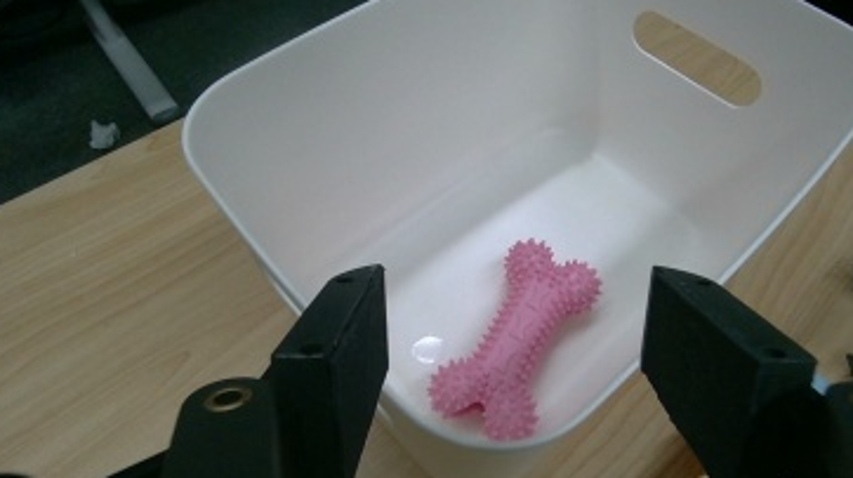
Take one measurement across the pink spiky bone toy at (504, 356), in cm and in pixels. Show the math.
True size ≈ 10.2 cm
Opposite edges: (475, 420), (553, 256)
Size in the image = √((553 - 475)² + (420 - 256)²) = 182 px
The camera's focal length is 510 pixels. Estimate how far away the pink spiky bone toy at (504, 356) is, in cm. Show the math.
Depth = focal length · true size / size in the image = 510 · 10.2 / 182 = 28.6 cm
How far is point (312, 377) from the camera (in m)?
0.07
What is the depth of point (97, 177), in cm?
35.2
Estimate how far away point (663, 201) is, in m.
0.35
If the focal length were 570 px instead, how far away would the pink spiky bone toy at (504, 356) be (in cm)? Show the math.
Depth = focal length · true size / size in the image = 570 · 10.2 / 182 = 31.9 cm
